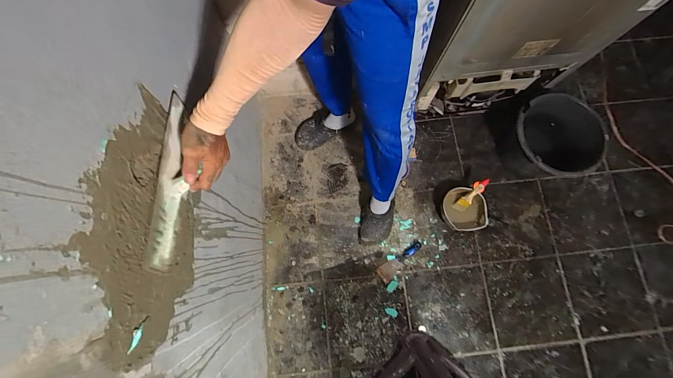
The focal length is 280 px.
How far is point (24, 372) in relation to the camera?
0.239 meters

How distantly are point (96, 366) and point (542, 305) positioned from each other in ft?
4.216

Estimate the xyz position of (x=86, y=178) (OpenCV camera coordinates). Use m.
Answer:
(-0.280, -0.012, 0.318)

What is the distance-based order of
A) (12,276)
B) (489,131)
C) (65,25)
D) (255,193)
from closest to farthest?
(12,276), (65,25), (255,193), (489,131)

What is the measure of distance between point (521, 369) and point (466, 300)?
0.289m

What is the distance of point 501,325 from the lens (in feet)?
3.398

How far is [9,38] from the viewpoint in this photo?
250 millimetres

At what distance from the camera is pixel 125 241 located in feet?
1.221

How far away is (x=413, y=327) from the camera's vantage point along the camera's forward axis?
1.043m

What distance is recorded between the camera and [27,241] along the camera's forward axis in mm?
251

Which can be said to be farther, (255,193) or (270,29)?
(255,193)

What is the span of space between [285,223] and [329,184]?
0.233 metres

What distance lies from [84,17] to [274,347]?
3.440 ft

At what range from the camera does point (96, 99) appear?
0.341 metres

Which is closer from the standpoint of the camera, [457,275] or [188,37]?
[188,37]

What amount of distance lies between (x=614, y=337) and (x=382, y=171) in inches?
38.84

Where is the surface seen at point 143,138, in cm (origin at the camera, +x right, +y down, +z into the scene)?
(-28.5, -7.4, 42.0)

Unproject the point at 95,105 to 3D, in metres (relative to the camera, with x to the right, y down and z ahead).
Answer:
(-0.287, -0.100, 0.340)

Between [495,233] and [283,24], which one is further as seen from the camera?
[495,233]

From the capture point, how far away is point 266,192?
1.153m

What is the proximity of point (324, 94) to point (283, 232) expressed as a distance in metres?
0.541

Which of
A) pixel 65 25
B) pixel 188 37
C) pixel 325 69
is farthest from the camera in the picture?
pixel 325 69

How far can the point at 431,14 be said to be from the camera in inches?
19.53
